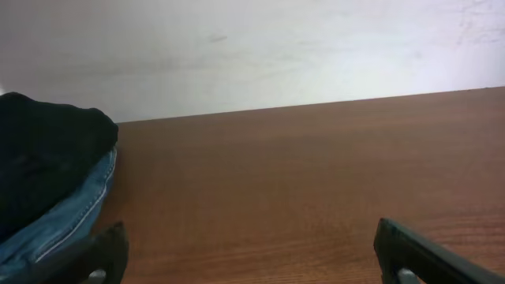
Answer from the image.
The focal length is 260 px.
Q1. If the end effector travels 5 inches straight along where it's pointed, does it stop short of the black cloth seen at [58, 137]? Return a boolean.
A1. True

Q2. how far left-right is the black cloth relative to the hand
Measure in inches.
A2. That's 9.9 inches to the left.

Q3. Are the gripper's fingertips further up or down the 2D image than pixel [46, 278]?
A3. In the 2D image, the gripper's fingertips appear further up.

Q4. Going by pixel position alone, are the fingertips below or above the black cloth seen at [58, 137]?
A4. In the shot, the fingertips are below the black cloth seen at [58, 137].

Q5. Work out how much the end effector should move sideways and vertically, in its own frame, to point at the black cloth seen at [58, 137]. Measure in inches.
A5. It's 9.9 inches to the left and 2.6 inches down.

